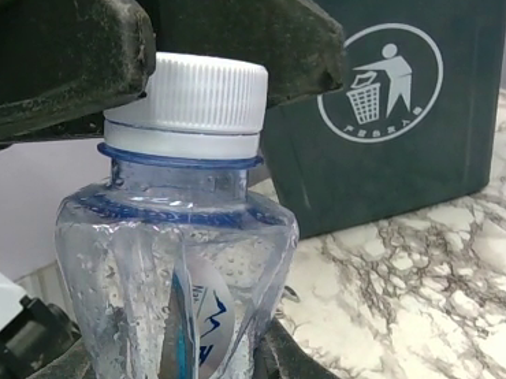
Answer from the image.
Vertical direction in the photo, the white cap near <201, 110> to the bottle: down.
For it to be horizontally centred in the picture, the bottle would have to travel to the right.
